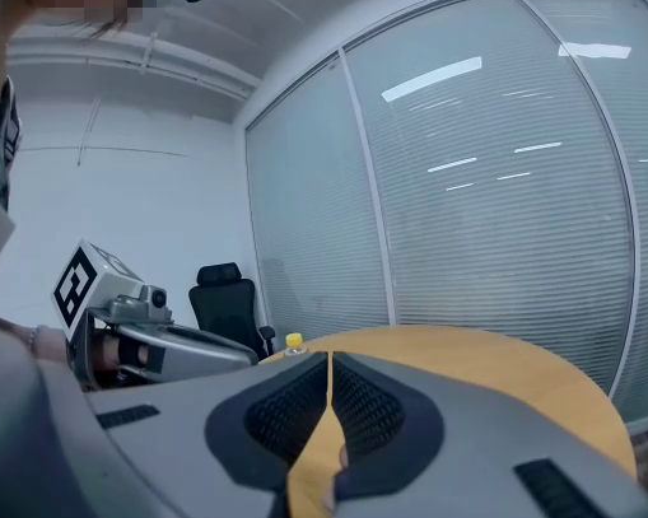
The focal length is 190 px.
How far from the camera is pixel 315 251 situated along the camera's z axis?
115.1 cm

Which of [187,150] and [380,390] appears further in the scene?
[187,150]

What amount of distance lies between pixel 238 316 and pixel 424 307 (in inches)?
51.90

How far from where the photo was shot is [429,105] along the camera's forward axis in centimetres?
64.1

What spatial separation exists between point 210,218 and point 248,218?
0.36 meters

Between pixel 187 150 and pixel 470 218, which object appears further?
pixel 187 150

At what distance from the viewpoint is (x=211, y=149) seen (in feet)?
5.16

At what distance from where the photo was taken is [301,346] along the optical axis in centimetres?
46.4

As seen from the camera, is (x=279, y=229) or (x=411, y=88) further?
(x=279, y=229)

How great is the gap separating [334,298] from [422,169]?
0.80 meters

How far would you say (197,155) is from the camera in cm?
147.1

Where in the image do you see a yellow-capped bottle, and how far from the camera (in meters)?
(293, 340), 0.458 meters

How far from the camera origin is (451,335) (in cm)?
61.8

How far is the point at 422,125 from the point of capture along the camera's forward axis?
2.240 ft

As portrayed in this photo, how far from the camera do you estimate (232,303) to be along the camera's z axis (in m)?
1.43

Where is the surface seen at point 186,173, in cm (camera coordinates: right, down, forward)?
(-120.2, -73.8, 139.5)

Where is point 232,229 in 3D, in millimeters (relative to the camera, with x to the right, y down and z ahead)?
(-853, -270, 1687)

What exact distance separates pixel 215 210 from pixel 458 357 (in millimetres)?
1921
